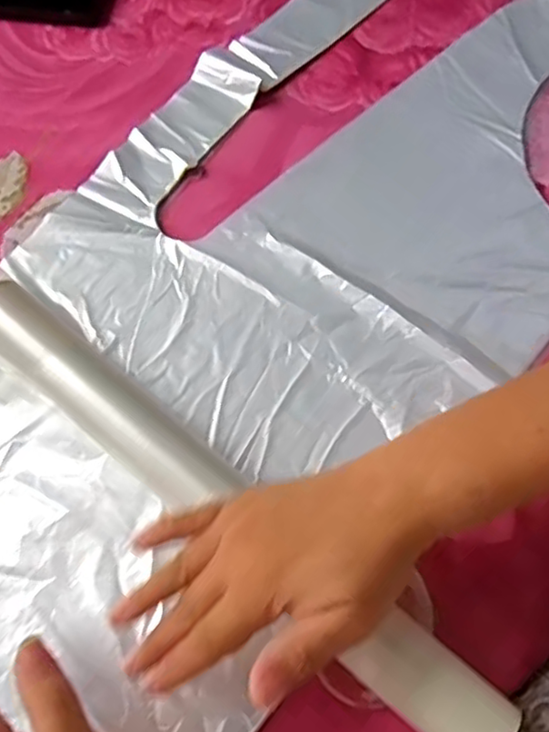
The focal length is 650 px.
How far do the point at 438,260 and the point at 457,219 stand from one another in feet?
0.114

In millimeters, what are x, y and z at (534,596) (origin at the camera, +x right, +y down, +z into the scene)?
(143, 127, 355)

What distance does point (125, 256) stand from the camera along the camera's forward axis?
16.74 inches

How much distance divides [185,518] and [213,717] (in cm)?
11.0

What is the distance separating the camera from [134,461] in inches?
13.60

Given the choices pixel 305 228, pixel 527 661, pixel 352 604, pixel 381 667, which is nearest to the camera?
pixel 352 604

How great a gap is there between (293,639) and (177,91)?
0.384m

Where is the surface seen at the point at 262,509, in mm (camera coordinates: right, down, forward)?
(-6, 66, 294)

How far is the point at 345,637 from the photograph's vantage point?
253 mm

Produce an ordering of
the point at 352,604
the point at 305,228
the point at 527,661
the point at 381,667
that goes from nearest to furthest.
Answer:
the point at 352,604 → the point at 381,667 → the point at 527,661 → the point at 305,228

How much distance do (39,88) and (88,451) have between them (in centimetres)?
28.1

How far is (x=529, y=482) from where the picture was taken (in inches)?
10.91

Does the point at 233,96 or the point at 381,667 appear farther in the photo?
the point at 233,96

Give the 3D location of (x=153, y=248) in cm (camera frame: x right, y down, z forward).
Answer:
(-7.9, -7.6, 42.7)

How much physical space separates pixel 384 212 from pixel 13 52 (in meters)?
0.303

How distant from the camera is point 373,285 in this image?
0.416 metres

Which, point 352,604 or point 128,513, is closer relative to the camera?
point 352,604

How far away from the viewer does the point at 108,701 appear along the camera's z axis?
325 mm

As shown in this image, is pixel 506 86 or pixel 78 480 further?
pixel 506 86

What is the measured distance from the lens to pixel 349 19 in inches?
19.48

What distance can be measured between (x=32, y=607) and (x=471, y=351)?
11.51 inches

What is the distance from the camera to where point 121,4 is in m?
0.511

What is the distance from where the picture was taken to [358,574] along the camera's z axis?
0.261 metres
